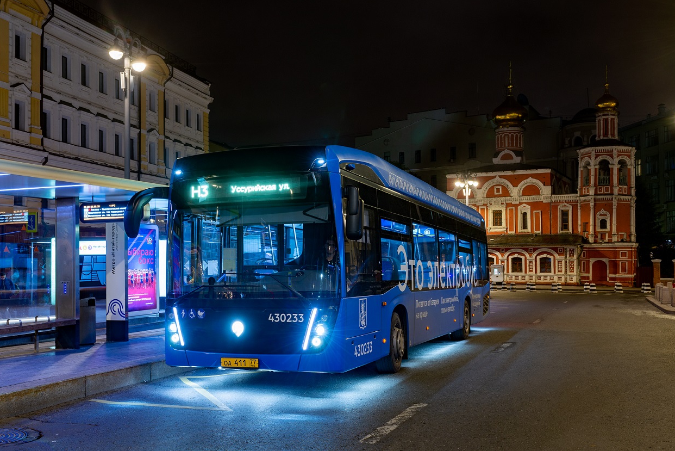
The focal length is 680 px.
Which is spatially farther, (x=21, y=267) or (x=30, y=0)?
(x=30, y=0)

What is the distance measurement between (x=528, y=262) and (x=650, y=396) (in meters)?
58.2

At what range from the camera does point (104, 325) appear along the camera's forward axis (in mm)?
15700

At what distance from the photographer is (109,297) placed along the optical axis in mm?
13967

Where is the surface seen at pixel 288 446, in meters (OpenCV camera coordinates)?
(-0.48, 2.15, 6.65)

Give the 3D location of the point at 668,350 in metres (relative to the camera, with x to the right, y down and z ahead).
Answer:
(7.00, 2.63, 14.31)

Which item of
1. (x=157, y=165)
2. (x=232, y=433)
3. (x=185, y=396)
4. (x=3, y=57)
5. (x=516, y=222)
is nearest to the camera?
(x=232, y=433)

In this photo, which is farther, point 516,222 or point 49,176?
point 516,222

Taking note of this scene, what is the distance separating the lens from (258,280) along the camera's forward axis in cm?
914

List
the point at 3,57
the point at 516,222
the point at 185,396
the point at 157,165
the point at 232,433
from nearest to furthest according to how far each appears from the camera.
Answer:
the point at 232,433, the point at 185,396, the point at 3,57, the point at 157,165, the point at 516,222

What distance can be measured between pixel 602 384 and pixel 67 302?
9.64 meters

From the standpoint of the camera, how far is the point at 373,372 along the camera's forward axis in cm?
1146

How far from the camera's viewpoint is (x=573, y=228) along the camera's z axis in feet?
217

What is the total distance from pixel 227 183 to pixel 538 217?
2418 inches

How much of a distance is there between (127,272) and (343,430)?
27.2 ft

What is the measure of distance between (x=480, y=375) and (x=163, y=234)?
31.6ft

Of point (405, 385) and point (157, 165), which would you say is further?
point (157, 165)

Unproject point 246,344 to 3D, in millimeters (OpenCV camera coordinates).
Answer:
(-1219, 1588, 9175)

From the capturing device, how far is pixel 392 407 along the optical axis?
8.53 m

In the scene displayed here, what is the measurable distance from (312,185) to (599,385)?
5142 mm

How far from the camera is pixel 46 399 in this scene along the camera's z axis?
885 centimetres

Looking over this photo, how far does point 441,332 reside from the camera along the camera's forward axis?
46.5ft

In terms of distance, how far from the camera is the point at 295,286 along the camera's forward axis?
9005 millimetres
